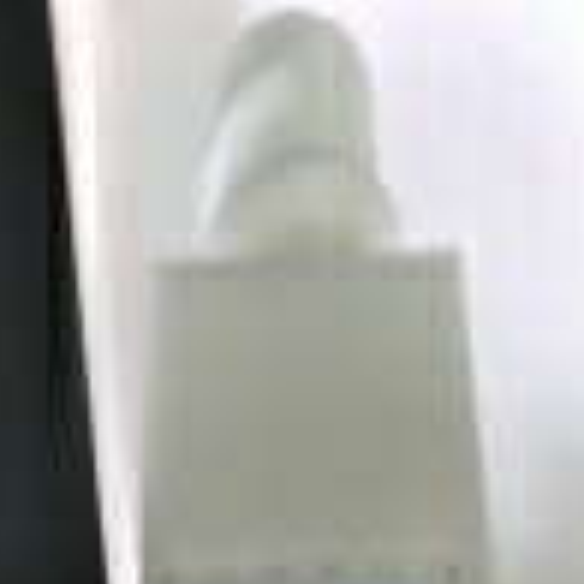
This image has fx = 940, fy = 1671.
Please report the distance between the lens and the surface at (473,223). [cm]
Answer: ~22 cm
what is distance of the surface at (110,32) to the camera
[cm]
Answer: ~21 cm
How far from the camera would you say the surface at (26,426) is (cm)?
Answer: ~23 cm
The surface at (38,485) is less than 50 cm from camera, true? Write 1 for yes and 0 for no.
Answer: 1
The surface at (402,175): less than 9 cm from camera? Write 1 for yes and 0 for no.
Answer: 0
